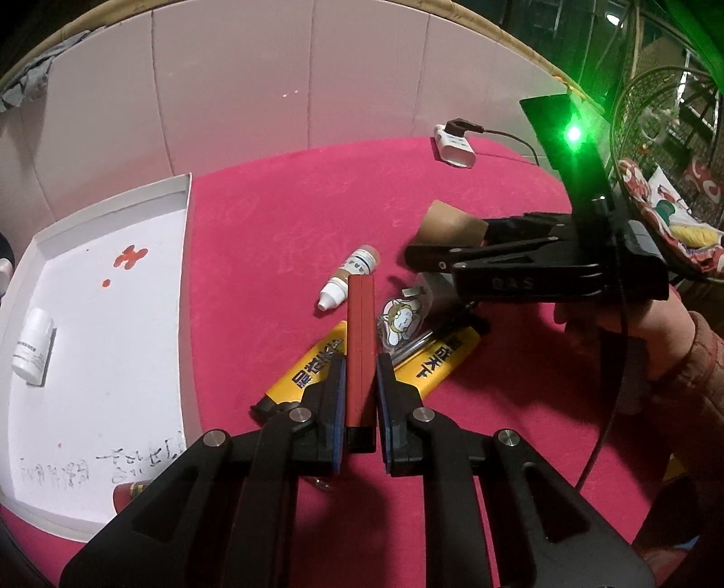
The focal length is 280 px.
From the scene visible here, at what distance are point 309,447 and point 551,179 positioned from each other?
1.956 feet

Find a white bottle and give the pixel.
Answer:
[31, 345]

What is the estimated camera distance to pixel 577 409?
0.151m

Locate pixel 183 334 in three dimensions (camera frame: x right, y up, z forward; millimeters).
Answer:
(-103, -23, 141)

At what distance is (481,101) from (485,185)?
0.921 ft

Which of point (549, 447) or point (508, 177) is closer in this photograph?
point (549, 447)

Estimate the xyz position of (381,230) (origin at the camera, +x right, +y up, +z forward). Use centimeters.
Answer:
(2.2, 6.0, 25.2)

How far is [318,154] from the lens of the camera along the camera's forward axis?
34.9cm

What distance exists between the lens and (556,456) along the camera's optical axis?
0.129 m

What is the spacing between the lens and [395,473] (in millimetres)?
67

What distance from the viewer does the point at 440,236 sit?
197 millimetres

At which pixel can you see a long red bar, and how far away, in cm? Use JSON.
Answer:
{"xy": [360, 344], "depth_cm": 11.4}

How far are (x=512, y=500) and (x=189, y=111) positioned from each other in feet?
1.327

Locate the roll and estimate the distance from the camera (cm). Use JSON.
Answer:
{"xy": [452, 221], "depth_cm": 19.5}

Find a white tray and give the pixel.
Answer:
(91, 316)

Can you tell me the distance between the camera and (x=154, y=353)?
0.152 meters

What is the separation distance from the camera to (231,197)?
0.270 metres

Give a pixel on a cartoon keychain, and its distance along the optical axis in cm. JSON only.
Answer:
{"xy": [400, 319], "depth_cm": 17.4}

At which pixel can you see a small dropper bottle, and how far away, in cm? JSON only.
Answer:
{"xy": [358, 264], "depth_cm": 19.5}

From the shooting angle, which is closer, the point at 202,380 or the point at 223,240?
the point at 202,380

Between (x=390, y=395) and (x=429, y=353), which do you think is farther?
(x=429, y=353)

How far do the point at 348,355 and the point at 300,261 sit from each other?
12.5 centimetres

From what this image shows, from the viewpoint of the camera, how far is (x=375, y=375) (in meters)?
0.108
